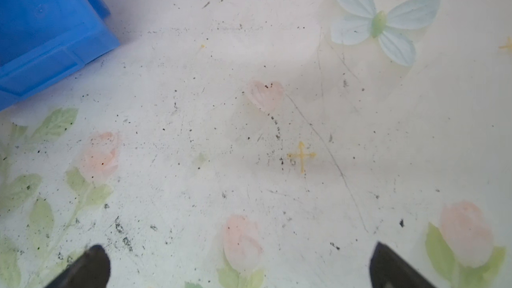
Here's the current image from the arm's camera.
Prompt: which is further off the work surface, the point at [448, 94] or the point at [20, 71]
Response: point at [20, 71]

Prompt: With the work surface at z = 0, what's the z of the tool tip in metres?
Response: 0.155

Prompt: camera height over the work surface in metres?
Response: 0.260

